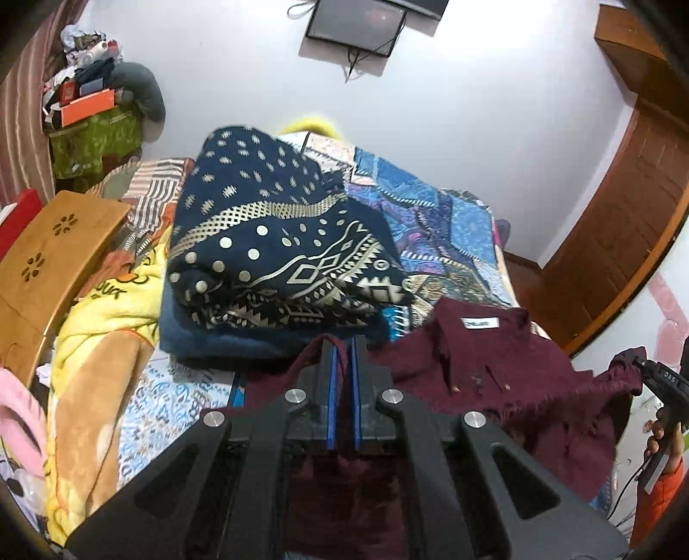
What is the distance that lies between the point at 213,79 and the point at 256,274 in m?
1.38

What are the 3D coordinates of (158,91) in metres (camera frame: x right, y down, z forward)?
(-0.917, -0.927, 0.803)

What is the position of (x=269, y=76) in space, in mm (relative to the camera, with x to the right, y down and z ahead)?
(-364, -980, 965)

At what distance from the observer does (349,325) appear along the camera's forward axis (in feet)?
0.76

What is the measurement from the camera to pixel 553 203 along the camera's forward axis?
1.54 metres

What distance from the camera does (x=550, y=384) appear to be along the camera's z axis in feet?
0.94

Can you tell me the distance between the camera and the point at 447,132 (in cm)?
122.5

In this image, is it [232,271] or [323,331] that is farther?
[323,331]

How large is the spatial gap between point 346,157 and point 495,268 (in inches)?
20.46

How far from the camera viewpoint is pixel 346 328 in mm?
233

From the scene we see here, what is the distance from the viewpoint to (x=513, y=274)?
1789 mm

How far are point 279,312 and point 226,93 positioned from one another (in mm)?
1353

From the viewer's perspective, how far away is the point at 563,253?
1.67 metres

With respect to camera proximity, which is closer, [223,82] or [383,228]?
[383,228]

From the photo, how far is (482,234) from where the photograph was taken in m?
0.72

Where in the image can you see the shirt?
(495, 366)

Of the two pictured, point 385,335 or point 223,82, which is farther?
point 223,82

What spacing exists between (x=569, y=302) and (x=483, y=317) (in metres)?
2.00
